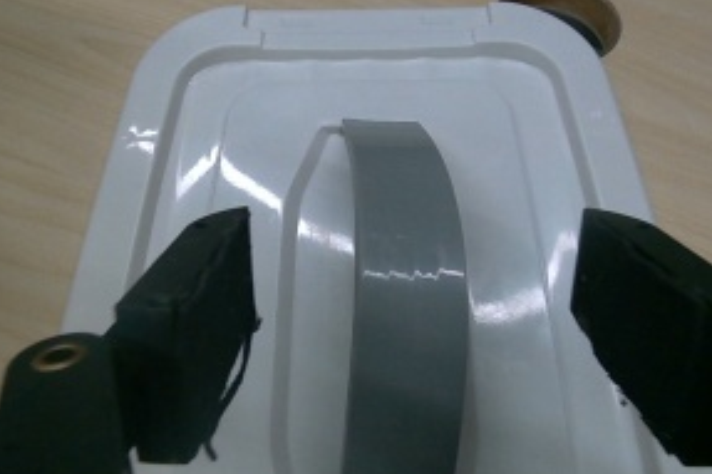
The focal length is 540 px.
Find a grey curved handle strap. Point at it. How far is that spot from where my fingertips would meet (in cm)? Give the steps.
Where the fingertips would meet: pixel (408, 249), depth ≈ 11.2 cm
Grey curved handle strap: pixel (413, 296), depth ≈ 11.9 cm
Ahead = object depth - fingertip depth = 11.9 - 11.2 = 0.7 cm
Right of the fingertips ≈ 0.2 cm
Down from the fingertips ≈ 1.1 cm
Distance = √(ahead² + right² + down²) = √(0.7² + 0.2² + 1.1²) = 1.3 cm
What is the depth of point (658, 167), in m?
0.18
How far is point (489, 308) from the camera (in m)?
0.16
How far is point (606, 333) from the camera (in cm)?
8.9
